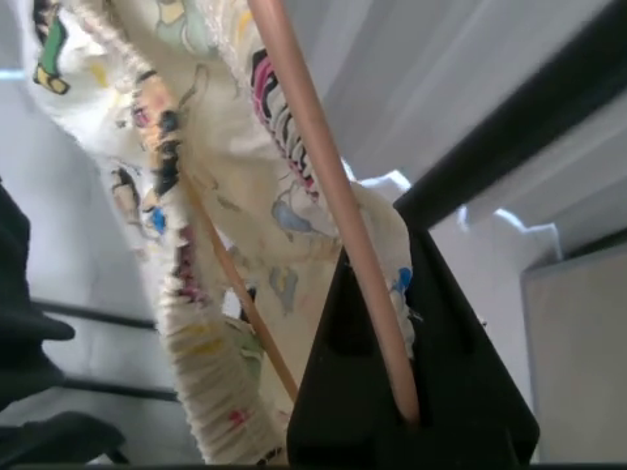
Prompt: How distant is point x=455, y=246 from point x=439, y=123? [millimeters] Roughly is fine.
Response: Approximately 429 mm

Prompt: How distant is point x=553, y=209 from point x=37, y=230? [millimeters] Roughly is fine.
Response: Approximately 1454 mm

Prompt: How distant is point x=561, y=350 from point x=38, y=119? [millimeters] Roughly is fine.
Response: Approximately 1543 mm

